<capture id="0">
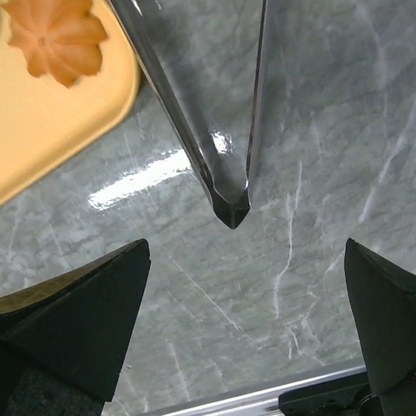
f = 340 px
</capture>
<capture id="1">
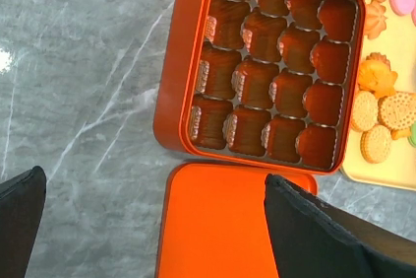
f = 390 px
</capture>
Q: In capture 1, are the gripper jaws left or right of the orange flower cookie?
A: Left
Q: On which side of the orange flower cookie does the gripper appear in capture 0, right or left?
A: Right
